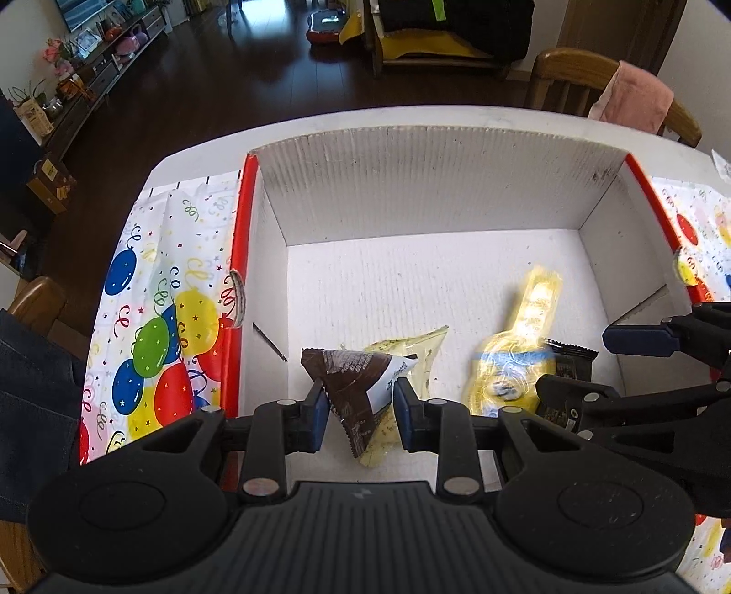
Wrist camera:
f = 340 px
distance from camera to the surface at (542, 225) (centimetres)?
27.3

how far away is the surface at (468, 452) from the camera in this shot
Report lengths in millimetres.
73

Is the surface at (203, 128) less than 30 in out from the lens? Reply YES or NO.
NO

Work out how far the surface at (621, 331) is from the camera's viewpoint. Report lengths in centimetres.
16.4

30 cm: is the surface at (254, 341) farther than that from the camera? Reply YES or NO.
NO

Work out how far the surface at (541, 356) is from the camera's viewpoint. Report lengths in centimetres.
21.0

